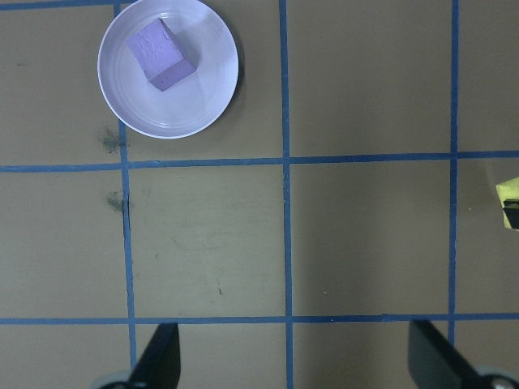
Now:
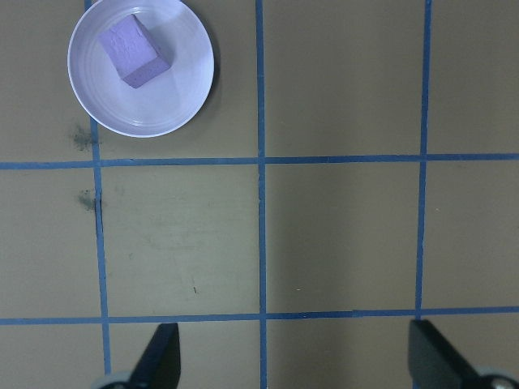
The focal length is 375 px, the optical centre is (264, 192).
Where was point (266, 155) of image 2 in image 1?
[291, 155]
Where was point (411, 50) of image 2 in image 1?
[439, 46]
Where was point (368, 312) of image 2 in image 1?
[398, 316]
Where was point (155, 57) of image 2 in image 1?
[181, 59]
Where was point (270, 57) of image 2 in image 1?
[294, 57]
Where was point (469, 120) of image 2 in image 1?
[502, 116]
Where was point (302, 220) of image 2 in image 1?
[328, 221]
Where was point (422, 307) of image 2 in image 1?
[456, 312]
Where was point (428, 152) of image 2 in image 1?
[459, 150]
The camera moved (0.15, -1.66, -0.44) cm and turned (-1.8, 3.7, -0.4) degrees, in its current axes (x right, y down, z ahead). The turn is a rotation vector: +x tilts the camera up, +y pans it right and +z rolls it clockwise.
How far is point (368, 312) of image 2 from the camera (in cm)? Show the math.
Same point in image 1: (398, 316)
Lens distortion: small
Corrected for the turn = (398, 316) rotated by (1.8, -3.7, 0.4) degrees = (369, 302)
Shift in y = 302 − 312 = -10 px
Pixels from centre = 302 − 192 = 110 px
Depth = (focal length × move down − pixels from centre × move ahead) / shift = (375 × (-1.66) − 110 × (-0.44)) / (-10) = (-622.5 − (-48.4)) / (-10) = -574.1 / (-10) = 57.4 cm
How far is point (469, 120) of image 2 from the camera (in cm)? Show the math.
Same point in image 1: (502, 116)
Lens distortion: small
Corrected for the turn = (502, 116) rotated by (1.8, -3.7, 0.4) degrees = (471, 108)
Shift in y = 108 − 120 = -12 px
Pixels from centre = 108 − 192 = -84 px
Depth = (focal length × move down − pixels from centre × move ahead) / shift = (375 × (-1.66) − (-84) × (-0.44)) / (-12) = (-622.5 − 36.96) / (-12) = -659.46 / (-12) = 55.0 cm
